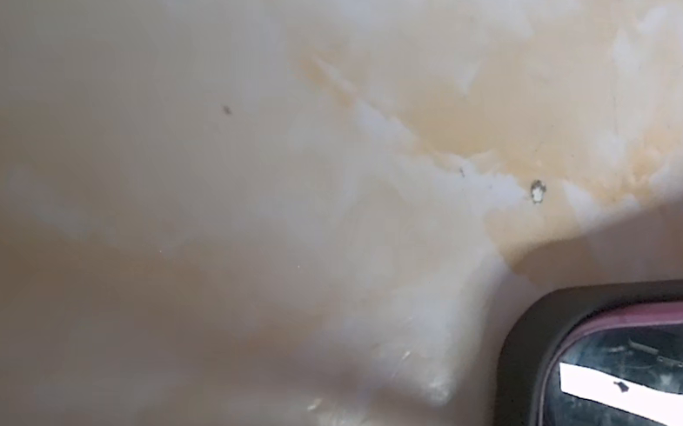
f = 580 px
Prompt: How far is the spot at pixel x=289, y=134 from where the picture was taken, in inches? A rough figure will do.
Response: 3in

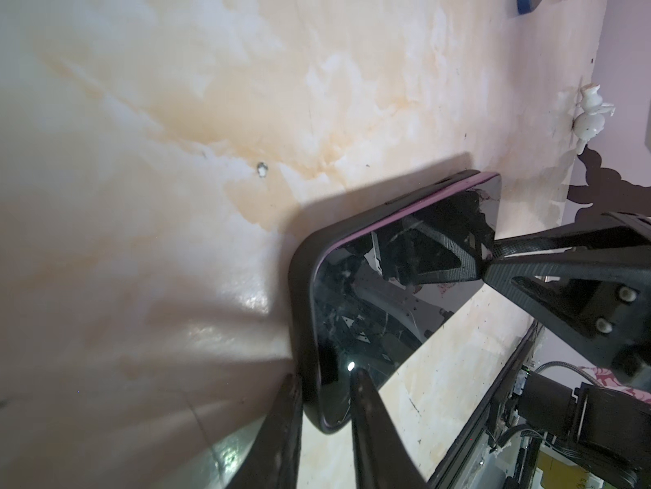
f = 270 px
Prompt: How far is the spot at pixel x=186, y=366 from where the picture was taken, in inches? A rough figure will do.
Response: 3in

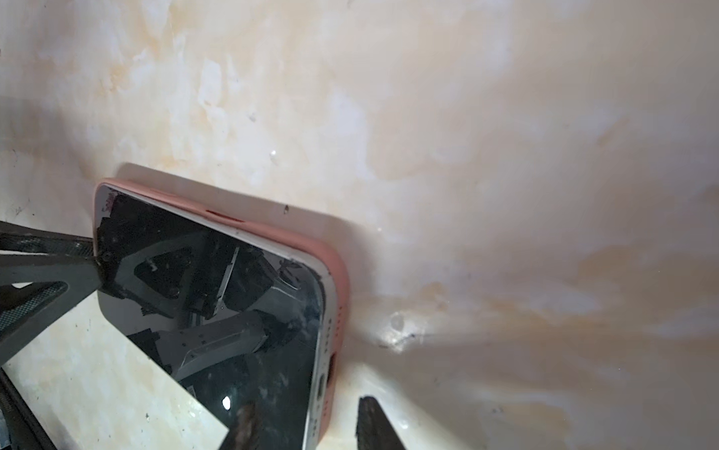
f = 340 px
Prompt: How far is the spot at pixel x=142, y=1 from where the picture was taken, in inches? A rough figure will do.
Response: 6in

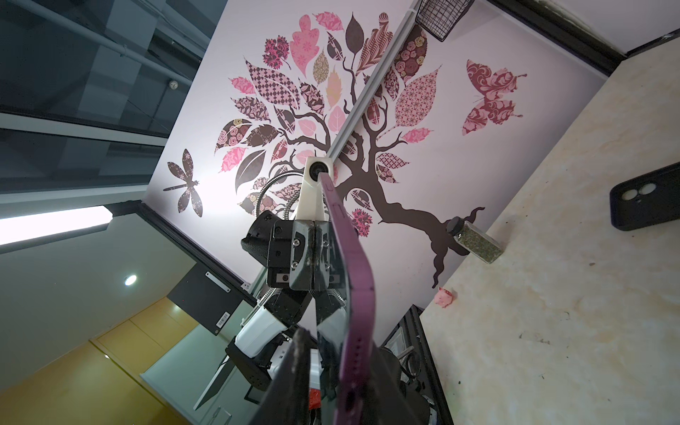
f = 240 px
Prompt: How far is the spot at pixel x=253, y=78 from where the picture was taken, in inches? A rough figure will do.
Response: 28in

